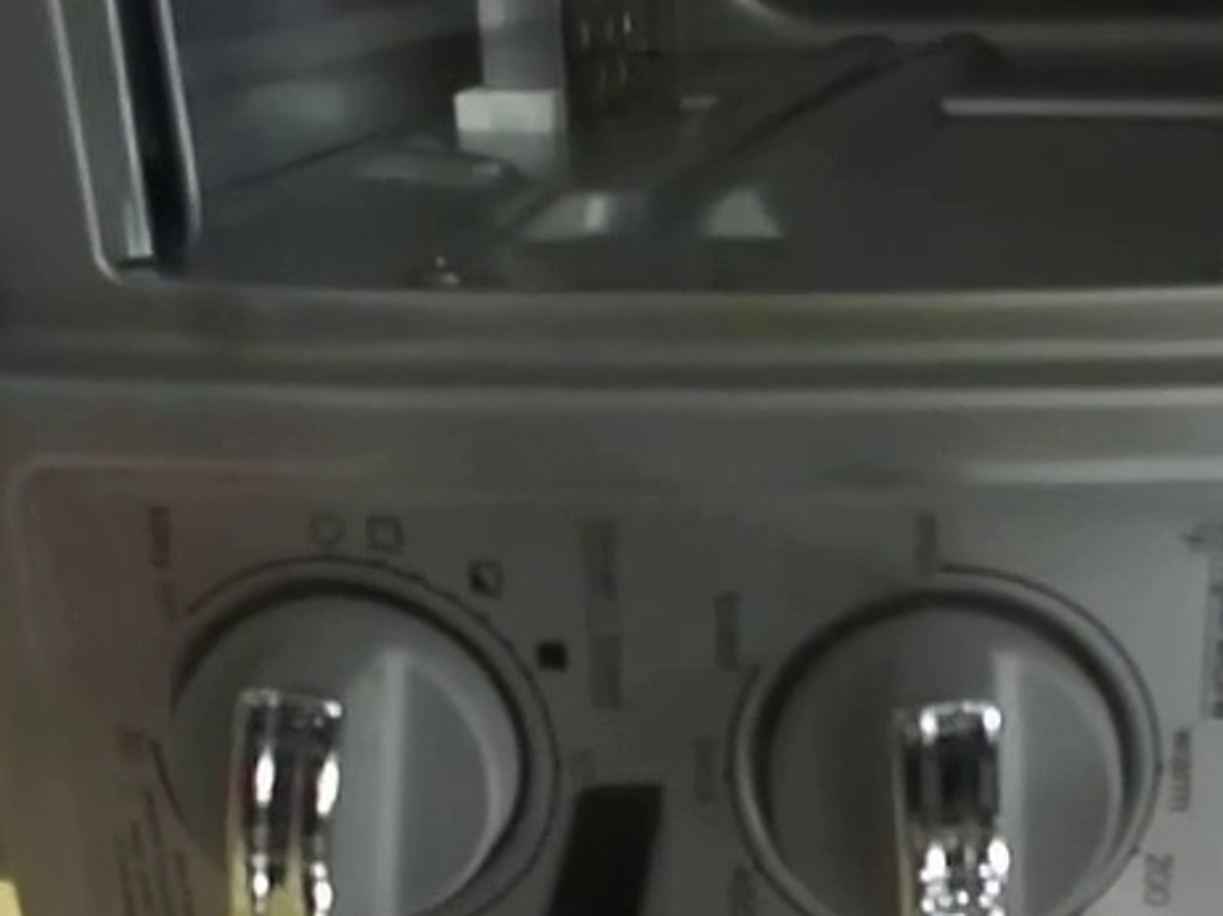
> If you read the photo like a line of Hebrew text, does the round grey top knob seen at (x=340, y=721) come before or after the middle?
after
> To reach the round grey top knob from the image centre, should the gripper move away from or towards the image's right edge?
away from
